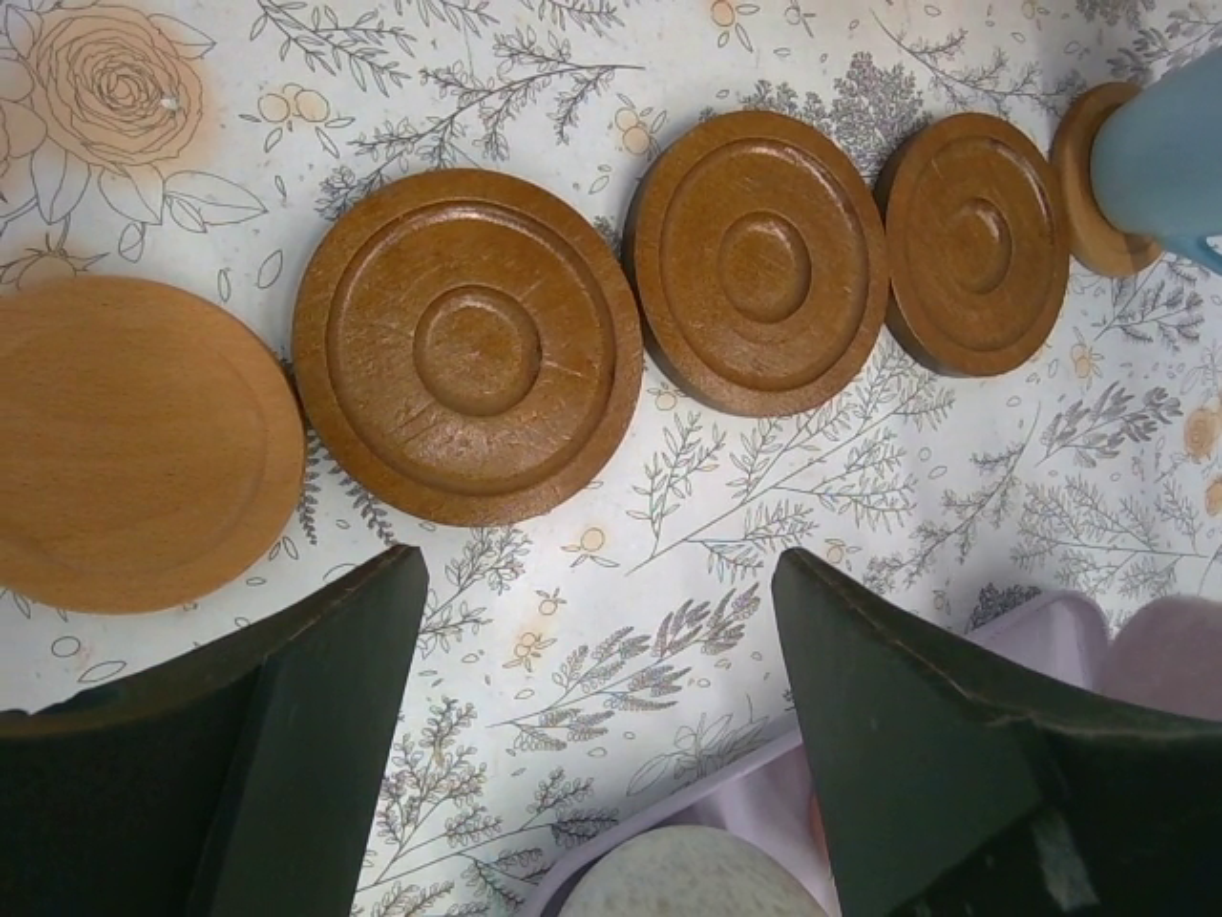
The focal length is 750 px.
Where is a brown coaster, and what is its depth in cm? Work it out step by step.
Location: (753, 247)
Opposite edges: (713, 119), (809, 407)
Size in pixels = sqrt((809 - 713)^2 + (407 - 119)^2) = 304 px
True size ≈ 10.7 cm
Depth = focal length * true size / size in pixels = 750 * 10.7 / 304 = 26.4 cm
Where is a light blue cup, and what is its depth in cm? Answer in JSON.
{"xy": [1156, 157], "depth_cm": 30.9}
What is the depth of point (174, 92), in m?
0.20
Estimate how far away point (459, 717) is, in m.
0.24
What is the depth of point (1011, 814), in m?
0.06
